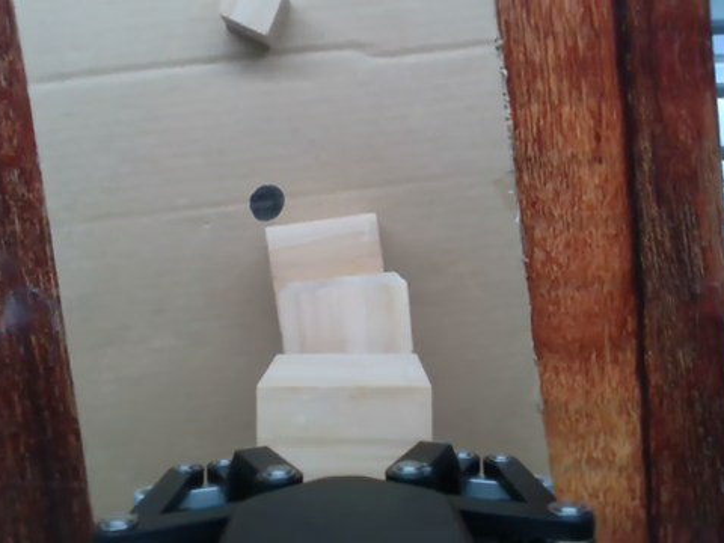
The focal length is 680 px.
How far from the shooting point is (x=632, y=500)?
454mm

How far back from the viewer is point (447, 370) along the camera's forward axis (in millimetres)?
434

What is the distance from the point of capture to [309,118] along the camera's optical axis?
0.418 meters

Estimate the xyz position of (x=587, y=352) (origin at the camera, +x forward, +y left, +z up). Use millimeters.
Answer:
(444, -146, -52)

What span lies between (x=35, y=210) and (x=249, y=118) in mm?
145

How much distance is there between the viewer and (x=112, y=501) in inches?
17.13

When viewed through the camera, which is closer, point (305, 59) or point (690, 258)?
point (305, 59)

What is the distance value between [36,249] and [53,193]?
3.7cm

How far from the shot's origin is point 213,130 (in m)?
0.416

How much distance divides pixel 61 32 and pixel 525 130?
0.291 metres

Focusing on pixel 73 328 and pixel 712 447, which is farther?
pixel 712 447

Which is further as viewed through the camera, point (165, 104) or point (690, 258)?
point (690, 258)

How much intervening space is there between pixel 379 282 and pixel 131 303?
0.189 metres

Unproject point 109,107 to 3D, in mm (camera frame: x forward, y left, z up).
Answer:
(414, 154, 100)

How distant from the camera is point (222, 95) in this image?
414mm

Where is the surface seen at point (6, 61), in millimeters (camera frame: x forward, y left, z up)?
(413, 216, 128)

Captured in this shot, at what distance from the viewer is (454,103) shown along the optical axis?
0.422 meters

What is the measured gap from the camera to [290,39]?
1.355 ft

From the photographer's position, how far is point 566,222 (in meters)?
0.437

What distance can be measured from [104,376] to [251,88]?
0.201 m
